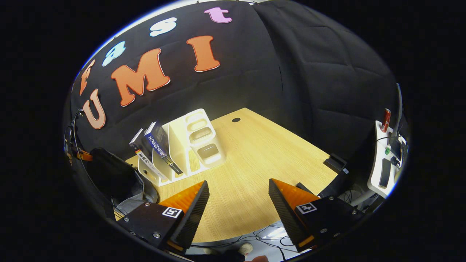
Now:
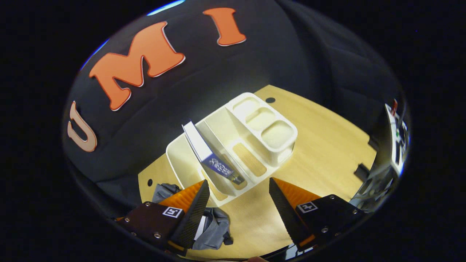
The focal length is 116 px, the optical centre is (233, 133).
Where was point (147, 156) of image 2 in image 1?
hidden
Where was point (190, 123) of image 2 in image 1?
[156, 121]
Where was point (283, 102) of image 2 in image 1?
[245, 121]
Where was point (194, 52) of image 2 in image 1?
[177, 76]
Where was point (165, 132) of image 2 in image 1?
hidden
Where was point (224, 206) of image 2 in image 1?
[162, 187]
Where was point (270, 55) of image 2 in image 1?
[244, 80]
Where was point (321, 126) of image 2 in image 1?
[263, 141]
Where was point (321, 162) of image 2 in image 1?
[244, 171]
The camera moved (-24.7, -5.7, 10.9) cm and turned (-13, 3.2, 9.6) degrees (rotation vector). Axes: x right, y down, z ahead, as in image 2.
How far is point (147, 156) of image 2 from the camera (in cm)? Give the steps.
Match in image 1: hidden, so can't triangulate
Estimated depth ≈ 49.9 cm
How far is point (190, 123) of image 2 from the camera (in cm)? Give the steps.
Match in image 1: (156, 121)
Lens distortion: too large to triangulate
Estimated depth ≈ 23.5 cm
